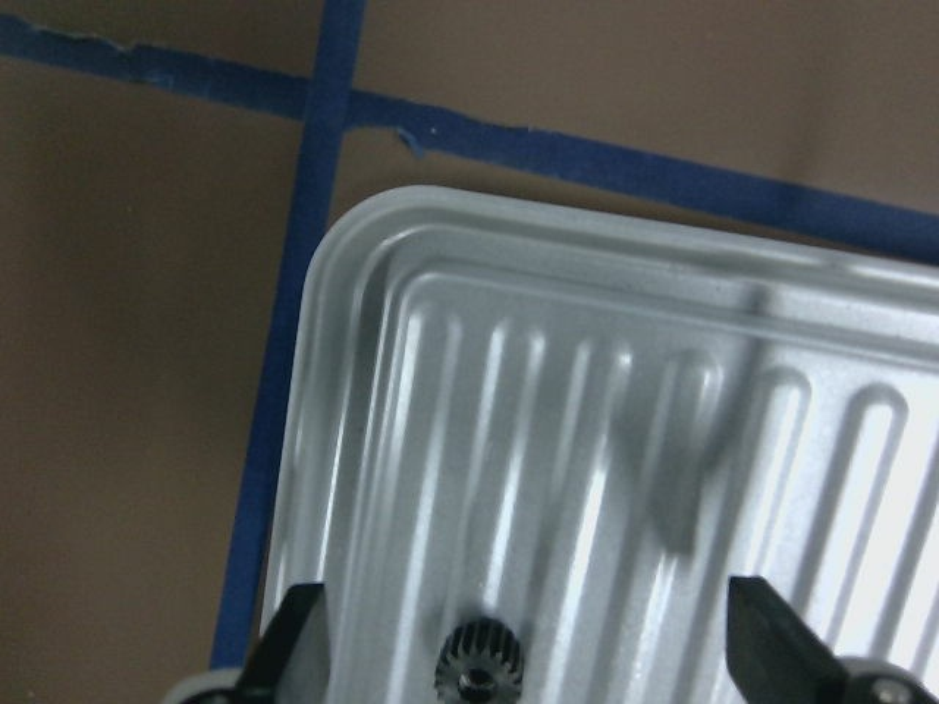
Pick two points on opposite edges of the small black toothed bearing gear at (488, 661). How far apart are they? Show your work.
Actual span ≈ 2.1 cm
Opposite edges: (439, 661), (523, 661)
Apparent span = 523 - 439 = 84 px
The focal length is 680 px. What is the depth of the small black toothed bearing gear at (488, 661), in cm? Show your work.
Distance = focal length · actual span / apparent span = 680 · 2.1 / 84 = 17.0 cm
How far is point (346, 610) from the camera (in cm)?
18.1
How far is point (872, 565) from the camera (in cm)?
15.8
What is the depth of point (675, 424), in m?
0.16
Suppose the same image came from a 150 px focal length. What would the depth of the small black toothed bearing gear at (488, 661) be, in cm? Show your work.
Distance = focal length · actual span / apparent span = 150 · 2.1 / 84 = 3.8 cm
